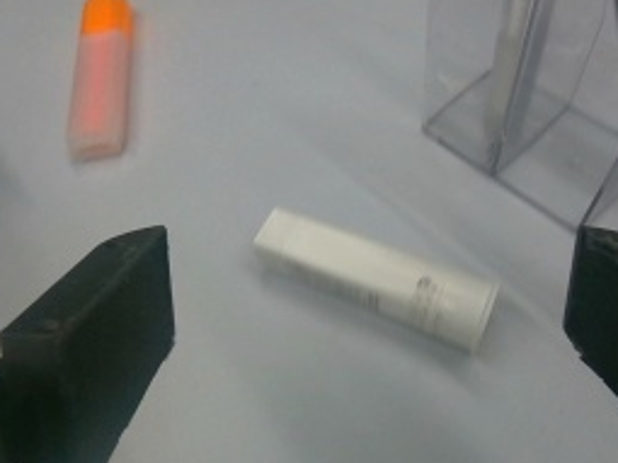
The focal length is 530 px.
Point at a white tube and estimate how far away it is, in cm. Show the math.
Location: (437, 299)
Edge pixels: (255, 237), (489, 319)
Span in the image = sqrt((489 - 255)^2 + (319 - 237)^2) = 248 px
Real span: about 8.7 cm
Distance = focal length * real span / span in the image = 530 * 8.7 / 248 = 18.6 cm
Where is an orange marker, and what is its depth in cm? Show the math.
Location: (98, 117)
Edge pixels: (76, 75), (127, 77)
Span in the image = sqrt((127 - 76)^2 + (77 - 75)^2) = 51 px
Real span: about 2.6 cm
Distance = focal length * real span / span in the image = 530 * 2.6 / 51 = 27.0 cm
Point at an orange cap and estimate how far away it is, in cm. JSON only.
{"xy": [105, 13], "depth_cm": 29.4}
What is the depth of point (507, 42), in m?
0.171
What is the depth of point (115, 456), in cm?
17.9
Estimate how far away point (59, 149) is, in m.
0.263
